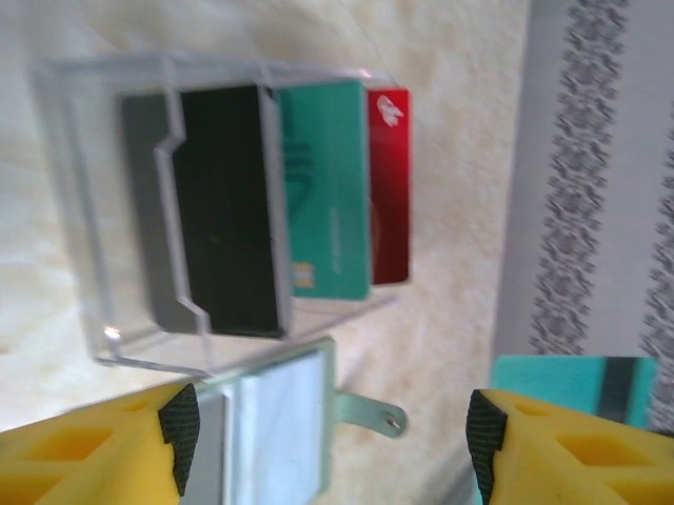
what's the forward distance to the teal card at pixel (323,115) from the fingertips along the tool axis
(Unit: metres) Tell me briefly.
Something like 0.096 meters.
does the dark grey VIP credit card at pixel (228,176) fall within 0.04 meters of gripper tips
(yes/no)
No.
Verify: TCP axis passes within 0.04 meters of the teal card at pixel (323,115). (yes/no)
No.
